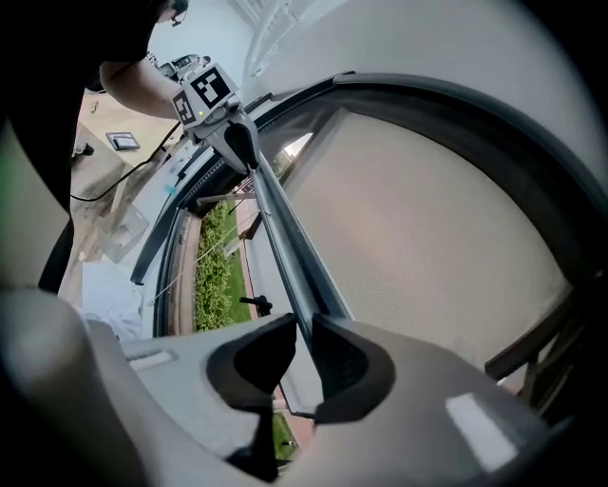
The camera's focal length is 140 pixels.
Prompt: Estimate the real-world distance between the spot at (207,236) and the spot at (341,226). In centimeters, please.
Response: Just about 608.6 centimeters.

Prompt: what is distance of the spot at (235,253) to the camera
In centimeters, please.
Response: That's 517.8 centimeters.

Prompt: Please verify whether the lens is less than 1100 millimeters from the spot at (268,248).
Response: Yes

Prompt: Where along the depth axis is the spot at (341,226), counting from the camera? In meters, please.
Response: I'd estimate 0.380 meters.

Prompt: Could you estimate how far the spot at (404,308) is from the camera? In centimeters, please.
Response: Estimated at 23.5 centimeters.

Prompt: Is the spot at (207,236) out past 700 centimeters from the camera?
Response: No

